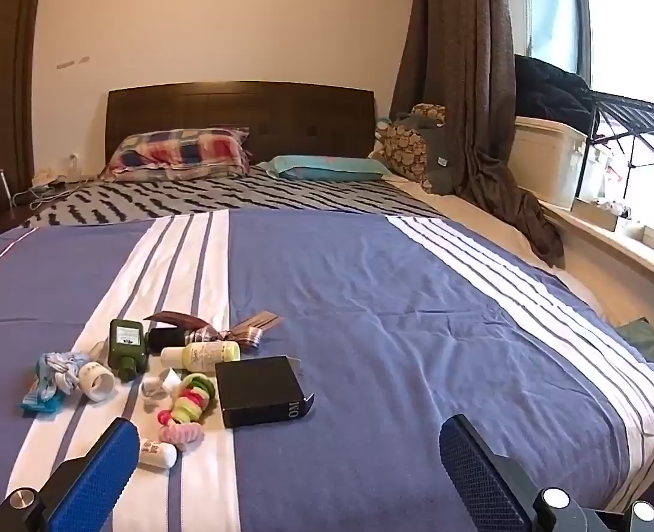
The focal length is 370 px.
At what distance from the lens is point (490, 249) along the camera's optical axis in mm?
920

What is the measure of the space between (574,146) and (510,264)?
0.736 metres

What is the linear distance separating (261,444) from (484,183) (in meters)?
1.391

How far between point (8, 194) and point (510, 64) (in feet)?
7.861

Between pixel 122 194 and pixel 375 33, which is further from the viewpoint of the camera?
pixel 375 33

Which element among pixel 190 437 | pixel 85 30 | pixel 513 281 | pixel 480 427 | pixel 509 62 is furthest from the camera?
pixel 85 30

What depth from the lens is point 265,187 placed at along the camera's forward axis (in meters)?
1.389

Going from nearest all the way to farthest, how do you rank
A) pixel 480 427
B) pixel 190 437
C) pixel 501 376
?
1. pixel 190 437
2. pixel 480 427
3. pixel 501 376

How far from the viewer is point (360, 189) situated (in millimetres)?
1509

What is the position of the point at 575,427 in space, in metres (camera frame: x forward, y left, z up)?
(0.312, -0.282, -0.162)

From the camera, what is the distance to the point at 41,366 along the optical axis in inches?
11.24

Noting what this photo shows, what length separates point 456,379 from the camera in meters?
0.382

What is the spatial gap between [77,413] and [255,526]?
0.202 m

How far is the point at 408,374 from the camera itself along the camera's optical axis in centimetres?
36.9

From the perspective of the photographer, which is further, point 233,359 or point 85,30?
point 85,30

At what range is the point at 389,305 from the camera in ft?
1.796

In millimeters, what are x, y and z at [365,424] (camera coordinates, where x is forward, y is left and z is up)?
(299, -36, -136)

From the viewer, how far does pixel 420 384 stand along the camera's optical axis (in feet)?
1.160

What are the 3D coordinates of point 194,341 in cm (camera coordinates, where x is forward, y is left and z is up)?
(36.9, 14.0, -7.8)

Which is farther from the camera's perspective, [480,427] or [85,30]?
[85,30]

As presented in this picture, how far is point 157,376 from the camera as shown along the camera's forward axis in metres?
0.312

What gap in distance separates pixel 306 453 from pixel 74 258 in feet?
2.122

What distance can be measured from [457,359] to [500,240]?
79.5cm
